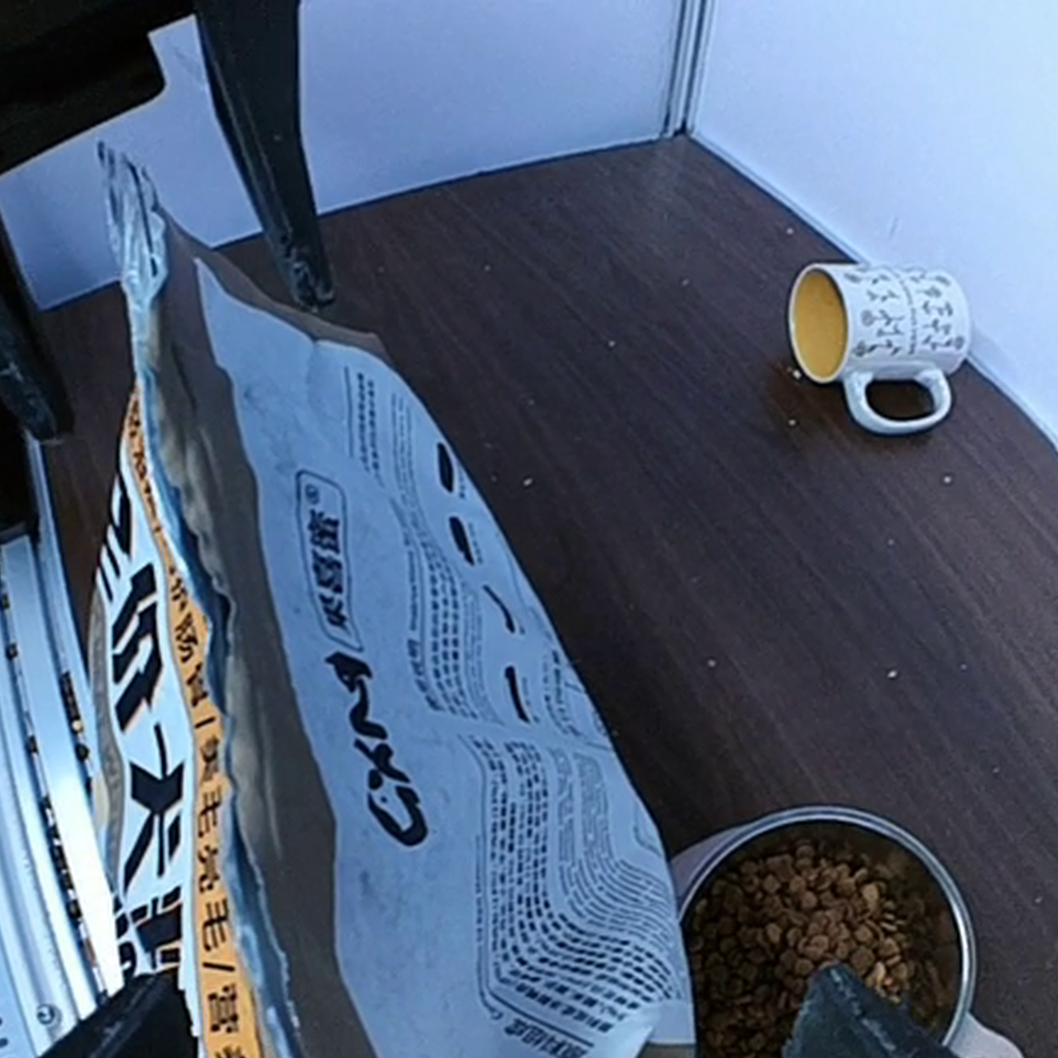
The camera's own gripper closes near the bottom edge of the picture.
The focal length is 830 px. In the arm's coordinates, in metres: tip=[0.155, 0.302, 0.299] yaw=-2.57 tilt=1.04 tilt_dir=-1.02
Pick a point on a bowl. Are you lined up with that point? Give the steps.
Bowl: at (866, 831)
Going straight down, the gripper lands at: (485, 1052)
Gap right in the picture ≈ 0.171 m
Gap up in the picture ≈ 0.090 m
Picture right, in the arm's axes = (cos(yaw), sin(yaw)) = (cos(-2.57), sin(-2.57)) = (-0.841, -0.541)
Picture up, in the arm's axes = (-sin(yaw), cos(yaw)) = (0.541, -0.841)
Move = gap right × picture right + gap up × picture up = 0.171 × (-0.841, -0.541) + 0.090 × (0.541, -0.841) = (-0.095, -0.168) m
Target = tip + move = (0.155, 0.302) + (-0.095, -0.168) = (0.060, 0.134) m
Length of the move = √((-0.095)² + (-0.168)²) = 0.193 m
Lined up (within 0.02 m)? 0.193 ≥ 0.02, so no
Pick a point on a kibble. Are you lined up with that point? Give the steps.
Kibble: at (790, 915)
Going straight down, the gripper lands at: (485, 1052)
Gap right in the picture ≈ 0.130 m
Gap up in the picture ≈ 0.058 m
Picture right, in the arm's axes = (cos(yaw), sin(yaw)) = (cos(-2.57), sin(-2.57)) = (-0.841, -0.541)
Picture up, in the arm's axes = (-sin(yaw), cos(yaw)) = (0.541, -0.841)
Move = gap right × picture right + gap up × picture up = 0.130 × (-0.841, -0.541) + 0.058 × (0.541, -0.841) = (-0.078, -0.119) m
Target = tip + move = (0.155, 0.302) + (-0.078, -0.119) = (0.077, 0.183) m
Length of the move = √((-0.078)² + (-0.119)²) = 0.142 m
Lined up (within 0.02 m)? 0.142 ≥ 0.02, so no
